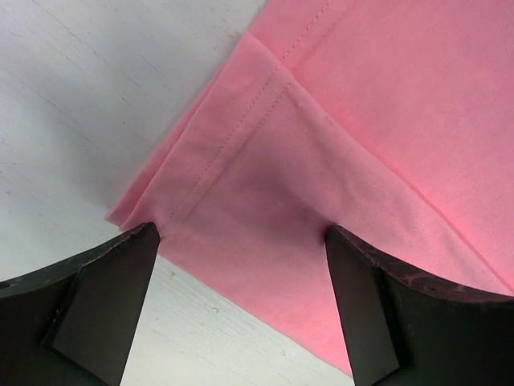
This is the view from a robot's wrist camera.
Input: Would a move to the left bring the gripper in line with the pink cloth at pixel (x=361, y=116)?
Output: No.
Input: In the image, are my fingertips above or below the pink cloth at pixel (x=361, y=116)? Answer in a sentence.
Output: In the image, the fingertips are below the pink cloth at pixel (x=361, y=116).
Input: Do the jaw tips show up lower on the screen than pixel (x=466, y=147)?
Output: Yes.
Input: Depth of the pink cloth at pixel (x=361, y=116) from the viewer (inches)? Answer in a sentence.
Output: It's about 4.9 inches away.
